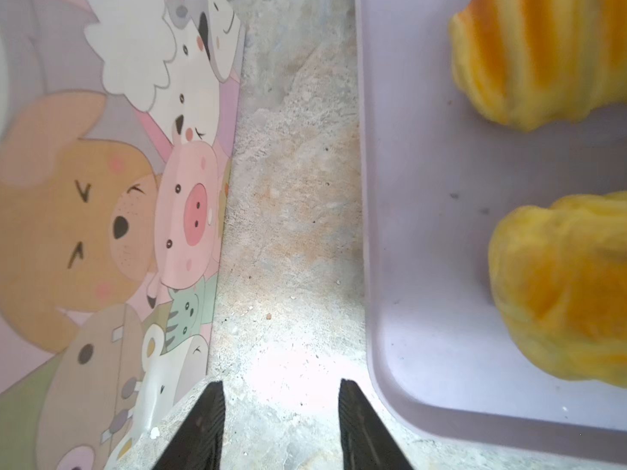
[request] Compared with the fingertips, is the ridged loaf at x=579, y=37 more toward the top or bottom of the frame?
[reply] The ridged loaf at x=579, y=37 is closer to the top edge than the fingertips.
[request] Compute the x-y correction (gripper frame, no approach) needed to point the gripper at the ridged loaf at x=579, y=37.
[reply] Move 10.0 centimetres right and 9.9 centimetres up.
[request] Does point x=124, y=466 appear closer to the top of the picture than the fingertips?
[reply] No.
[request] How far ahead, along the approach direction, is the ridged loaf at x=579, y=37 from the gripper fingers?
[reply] Around 5.0 centimetres to go.
